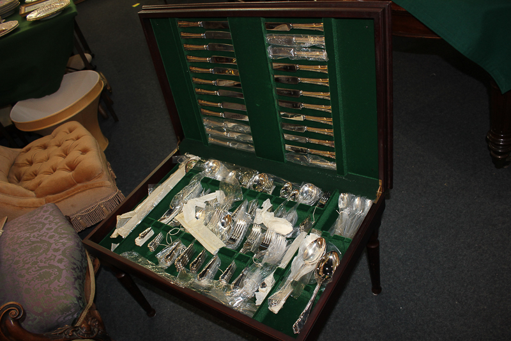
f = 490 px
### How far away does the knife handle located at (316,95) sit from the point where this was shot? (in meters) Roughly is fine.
~1.83 m

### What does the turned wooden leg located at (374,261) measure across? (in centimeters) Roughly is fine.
~4 cm

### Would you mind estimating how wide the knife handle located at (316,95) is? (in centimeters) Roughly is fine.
~2 cm

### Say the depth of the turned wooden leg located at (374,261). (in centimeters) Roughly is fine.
~216 cm

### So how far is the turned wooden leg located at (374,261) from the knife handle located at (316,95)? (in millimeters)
~816 mm

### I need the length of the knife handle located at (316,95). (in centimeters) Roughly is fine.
~11 cm

